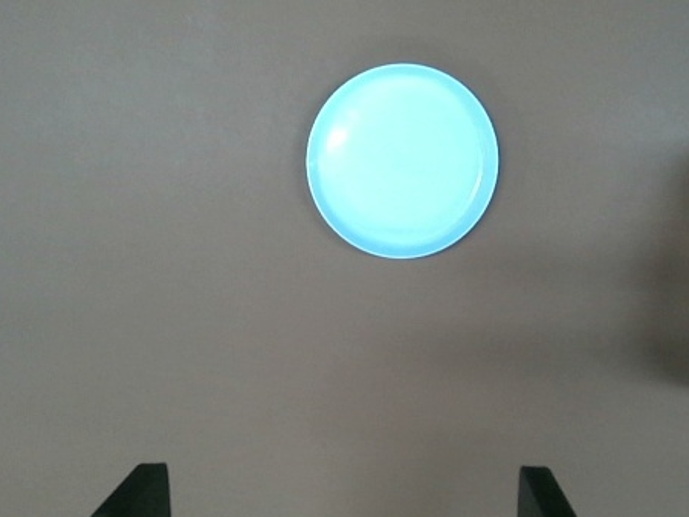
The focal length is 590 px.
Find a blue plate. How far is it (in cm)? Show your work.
Pixel: (401, 143)
Opposite edges: (402, 65), (402, 257)
Size in pixels = 257 - 65 = 192 px
True size: about 18.5 cm
Distance = focal length * true size / size in pixels = 590 * 18.5 / 192 = 56.8 cm
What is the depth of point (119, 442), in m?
0.641
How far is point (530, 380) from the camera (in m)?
0.628
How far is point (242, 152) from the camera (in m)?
0.591
